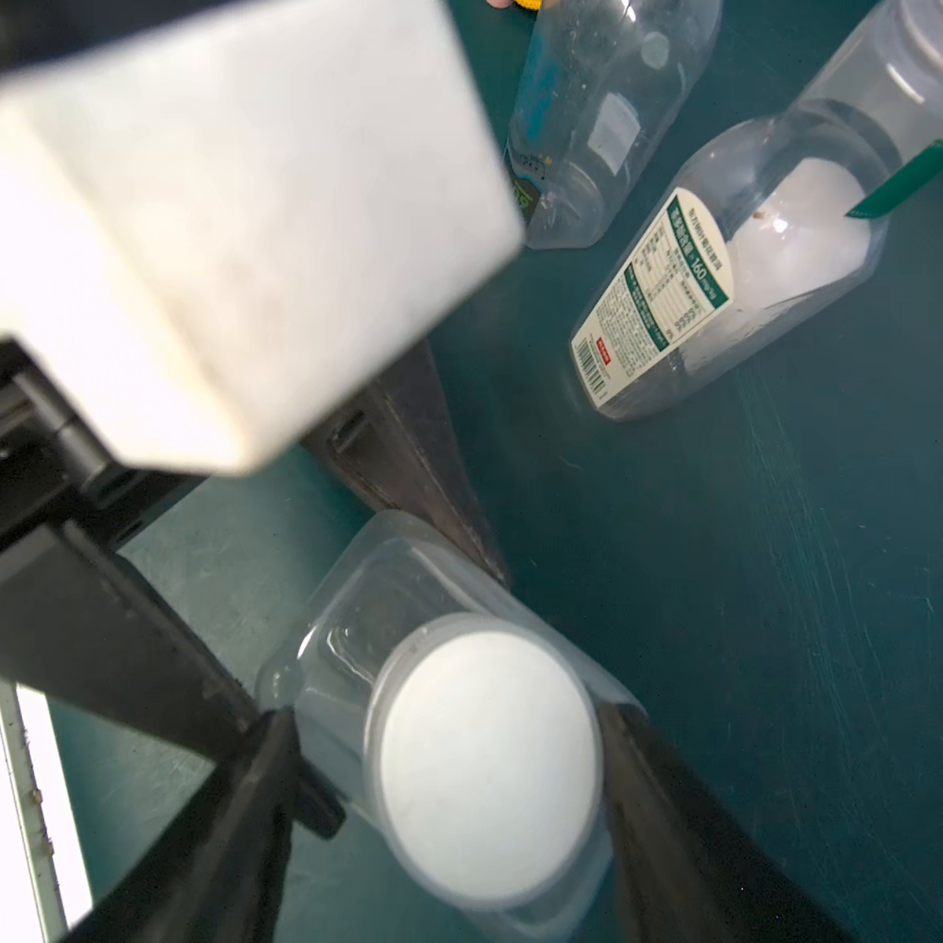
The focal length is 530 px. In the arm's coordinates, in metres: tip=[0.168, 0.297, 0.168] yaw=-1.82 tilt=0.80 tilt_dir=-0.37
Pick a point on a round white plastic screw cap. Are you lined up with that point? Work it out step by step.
Round white plastic screw cap: at (485, 768)
Going straight down, the gripper lands at: (440, 742)
Gap right in the image ≈ 0.006 m
Gap up in the image ≈ -0.002 m
Image right, in the arm's axes = (cos(yaw), sin(yaw)) = (cos(-1.82), sin(-1.82)) = (-0.247, -0.969)
Image up, in the arm's axes = (-sin(yaw), cos(yaw)) = (0.969, -0.247)
Move = gap right × image right + gap up × image up = 0.006 × (-0.247, -0.969) + (-0.002) × (0.969, -0.247) = (-0.003, -0.005) m
New position = tip + move = (0.168, 0.297) + (-0.003, -0.005) = (0.165, 0.292) m
Distance to move = √((-0.003)² + (-0.005)²) = 0.006 m
Lined up (within 0.02 m)? 0.006 < 0.02, so yes
